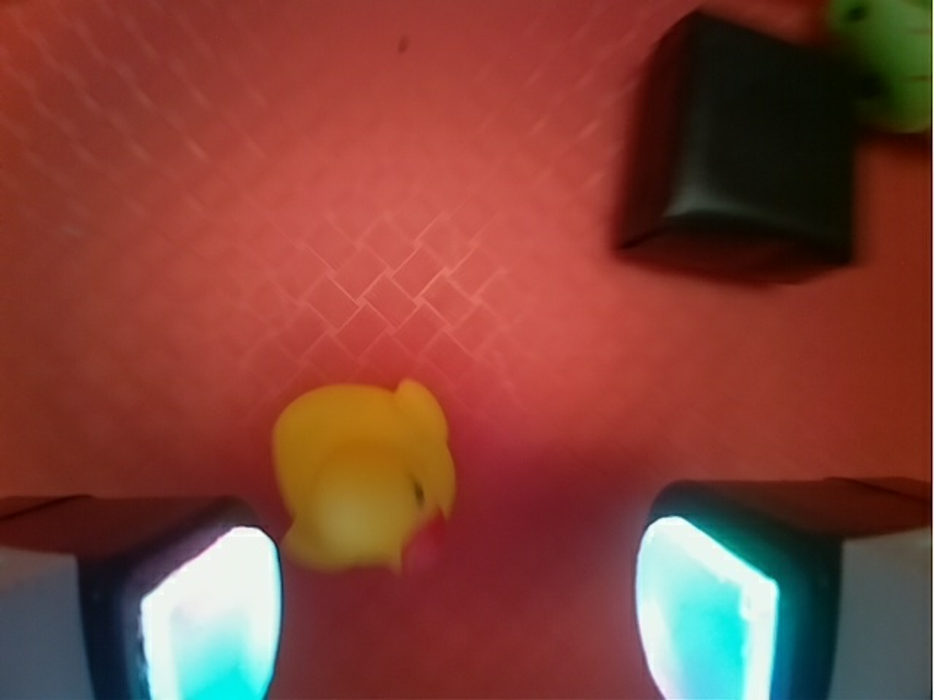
> Which side should I shove the green plush toy seen at (883, 35) from, right or left, so it slides out of the frame across the closer side edge? Format: JSON
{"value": "left"}
> To set a cup down as far from the green plush toy seen at (883, 35) as possible, which side of the image should it go on, left or right? Format: JSON
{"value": "left"}
> Which of the yellow duck seen at (365, 465) or the green plush toy seen at (883, 35) leaves more empty space between itself and the top of the image? Format: JSON
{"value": "the yellow duck"}
> From the camera's viewpoint, should the black block seen at (740, 178) be moved left or right to close the sideways gap to the yellow duck seen at (365, 465)? Format: JSON
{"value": "left"}
